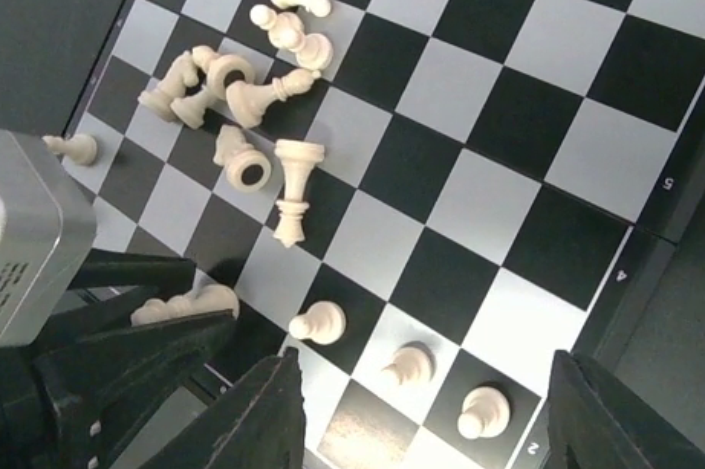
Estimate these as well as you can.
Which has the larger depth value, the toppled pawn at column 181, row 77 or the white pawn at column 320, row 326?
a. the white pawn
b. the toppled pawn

b

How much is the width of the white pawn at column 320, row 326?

1.9cm

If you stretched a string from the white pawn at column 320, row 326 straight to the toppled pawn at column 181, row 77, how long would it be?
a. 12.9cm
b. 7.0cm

a

